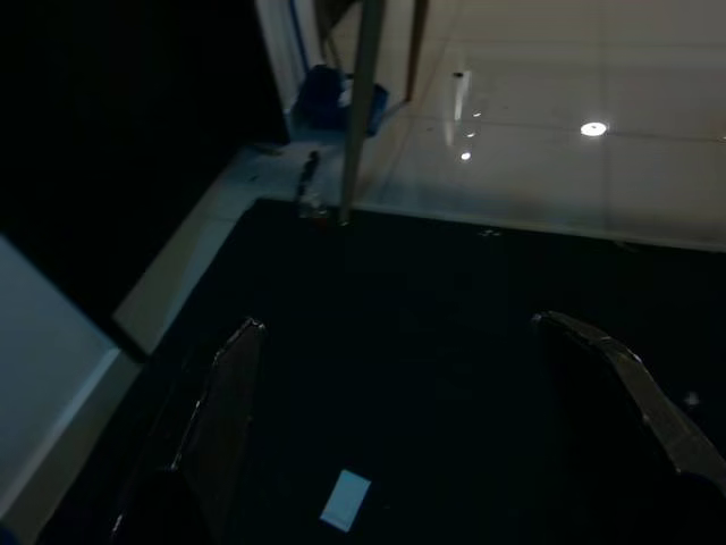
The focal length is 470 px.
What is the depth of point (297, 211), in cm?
124.0
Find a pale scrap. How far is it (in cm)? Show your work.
Position in the image: (346, 501)
Edges: (331, 494), (360, 507)
Apparent span = sqrt((360 - 331)**2 + (507 - 494)**2) = 32 px
Actual span ~ 5.3 cm
Depth = focal length * actual span / apparent span = 470 * 5.3 / 32 = 77.8 cm
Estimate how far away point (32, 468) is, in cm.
79.9
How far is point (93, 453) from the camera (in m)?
0.88
